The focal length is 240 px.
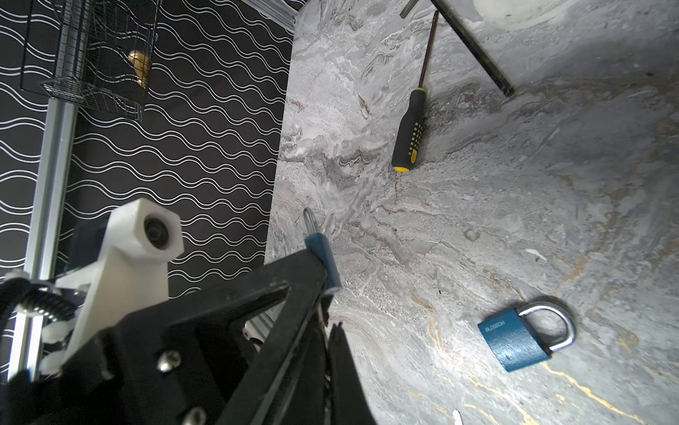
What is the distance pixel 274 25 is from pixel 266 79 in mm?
142

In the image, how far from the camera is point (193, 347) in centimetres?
9.7

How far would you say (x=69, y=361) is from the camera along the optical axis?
3.24 inches

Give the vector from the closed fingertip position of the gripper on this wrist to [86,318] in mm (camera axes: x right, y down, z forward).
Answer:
(-107, -4, 12)

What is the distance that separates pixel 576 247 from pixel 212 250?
2.062ft

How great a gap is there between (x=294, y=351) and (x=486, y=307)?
8.28 inches

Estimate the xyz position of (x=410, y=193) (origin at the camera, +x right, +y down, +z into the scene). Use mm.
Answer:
(104, -16, 297)

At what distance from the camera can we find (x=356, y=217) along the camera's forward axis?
0.366 metres

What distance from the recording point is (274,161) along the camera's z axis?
67.5cm

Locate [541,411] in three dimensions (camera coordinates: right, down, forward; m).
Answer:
(0.169, 0.150, 0.186)

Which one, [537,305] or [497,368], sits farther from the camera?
[497,368]

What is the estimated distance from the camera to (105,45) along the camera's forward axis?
44.4 cm

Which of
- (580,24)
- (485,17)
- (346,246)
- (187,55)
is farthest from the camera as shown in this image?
(187,55)

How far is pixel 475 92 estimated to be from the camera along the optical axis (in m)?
0.249

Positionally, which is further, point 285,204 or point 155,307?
point 285,204

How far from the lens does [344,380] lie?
6.7 cm

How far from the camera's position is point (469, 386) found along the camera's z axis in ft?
0.741

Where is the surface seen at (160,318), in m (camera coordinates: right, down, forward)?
(-0.064, 0.040, 0.091)

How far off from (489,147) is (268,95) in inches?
22.72

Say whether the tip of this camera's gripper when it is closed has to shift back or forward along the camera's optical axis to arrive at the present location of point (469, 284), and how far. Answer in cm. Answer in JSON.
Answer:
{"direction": "forward", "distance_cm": 14.0}

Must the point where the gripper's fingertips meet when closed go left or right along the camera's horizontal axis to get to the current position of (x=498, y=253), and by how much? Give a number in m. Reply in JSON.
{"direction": "right", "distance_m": 0.159}

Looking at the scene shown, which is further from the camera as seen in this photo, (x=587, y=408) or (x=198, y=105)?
(x=198, y=105)

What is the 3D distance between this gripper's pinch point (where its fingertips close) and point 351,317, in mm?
280

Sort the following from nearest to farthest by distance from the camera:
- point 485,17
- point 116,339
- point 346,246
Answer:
point 116,339 < point 485,17 < point 346,246

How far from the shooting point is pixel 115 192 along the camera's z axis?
1.532 feet

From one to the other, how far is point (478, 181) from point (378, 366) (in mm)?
243

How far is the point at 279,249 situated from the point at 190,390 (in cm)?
46.9
